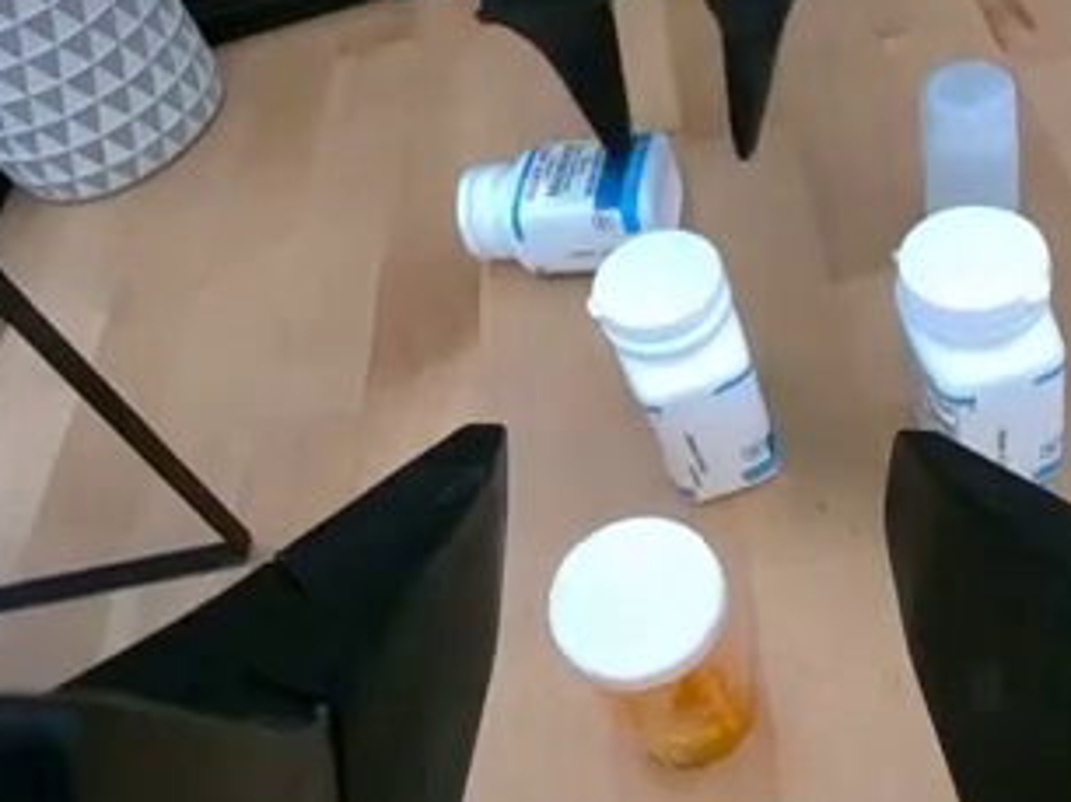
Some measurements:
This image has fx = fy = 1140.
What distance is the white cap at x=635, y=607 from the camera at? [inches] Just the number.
11.2
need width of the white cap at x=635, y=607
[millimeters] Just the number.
45
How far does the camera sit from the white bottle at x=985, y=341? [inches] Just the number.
12.0
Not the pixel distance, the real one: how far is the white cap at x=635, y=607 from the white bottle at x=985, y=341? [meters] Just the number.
0.117
